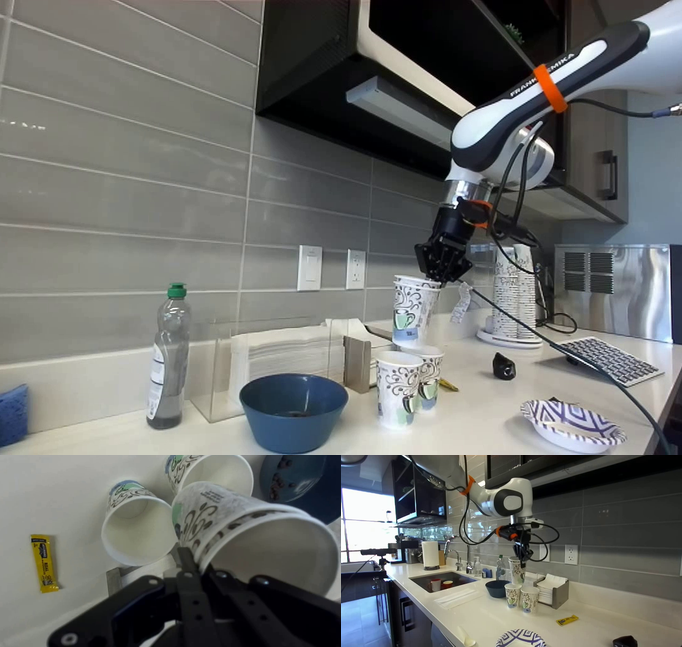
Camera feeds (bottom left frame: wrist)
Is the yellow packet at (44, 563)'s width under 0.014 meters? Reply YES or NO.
NO
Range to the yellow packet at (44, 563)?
38.7 centimeters
